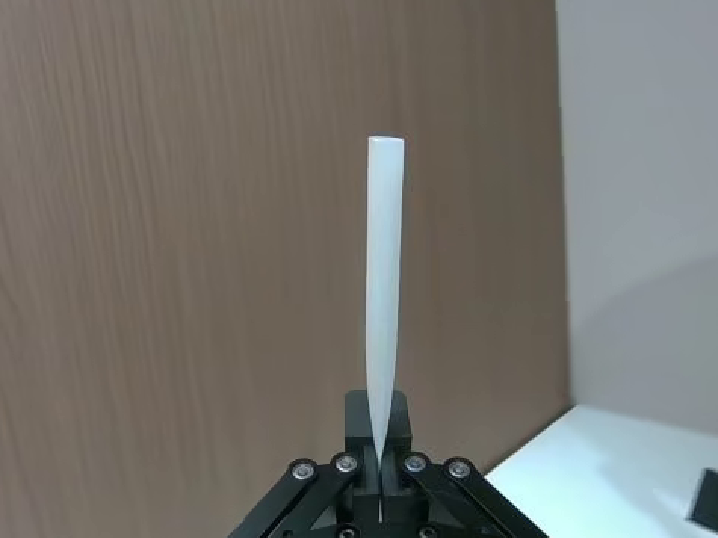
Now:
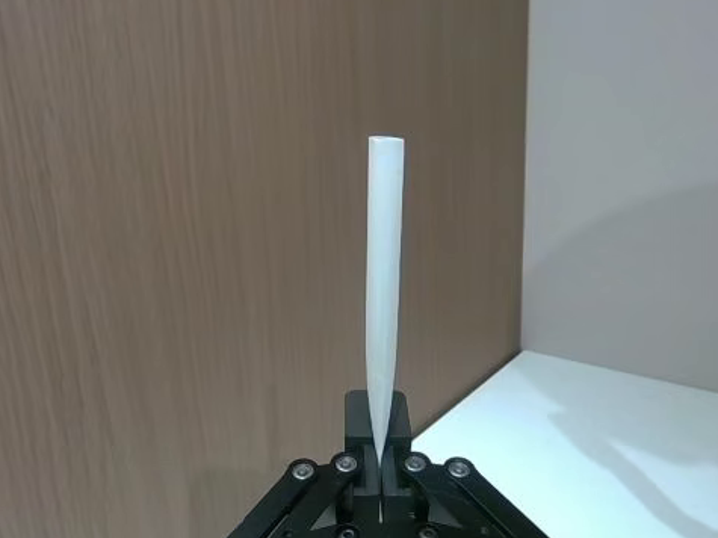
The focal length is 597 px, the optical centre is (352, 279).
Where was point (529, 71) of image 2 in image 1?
[564, 153]
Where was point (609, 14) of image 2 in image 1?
[632, 103]
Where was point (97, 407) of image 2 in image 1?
[209, 452]
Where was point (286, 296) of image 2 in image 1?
[352, 362]
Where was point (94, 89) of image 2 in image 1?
[209, 215]
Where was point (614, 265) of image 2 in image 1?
[654, 324]
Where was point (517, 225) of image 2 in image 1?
[562, 290]
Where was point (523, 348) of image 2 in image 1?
[575, 402]
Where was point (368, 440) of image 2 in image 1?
on the gripper
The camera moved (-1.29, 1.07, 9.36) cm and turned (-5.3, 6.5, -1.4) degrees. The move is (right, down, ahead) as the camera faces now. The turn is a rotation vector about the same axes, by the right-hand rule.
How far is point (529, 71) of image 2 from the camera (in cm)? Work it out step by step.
Match in image 1: (564, 153)
Lens distortion: small
Without the rotation = (564, 153) rotated by (5.3, -6.5, 1.4) degrees = (498, 104)
Parallax in y = 104 - 71 = 33 px
Pixels from centre = 104 - 279 = -175 px
Depth = (focal length × move down - pixels from centre × move ahead) / parallax = (597 × 1.07 - (-175) × 9.36) / 33 = (638.79 - (-1638)) / 33 = 2276.79 / 33 = 69.0 cm
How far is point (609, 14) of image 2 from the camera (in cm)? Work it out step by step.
Match in image 1: (632, 103)
Lens distortion: small
Without the rotation = (632, 103) rotated by (5.3, -6.5, 1.4) degrees = (565, 57)
Parallax in x = 565 - 609 = -44 px
Pixels from centre = 565 - 352 = 213 px
Depth = (focal length × move right - pixels from centre × move ahead) / parallax = (597 × (-1.29) - 213 × 9.36) / (-44) = (-770.13 - 1993.68) / (-44) = -2763.81 / (-44) = 62.8 cm
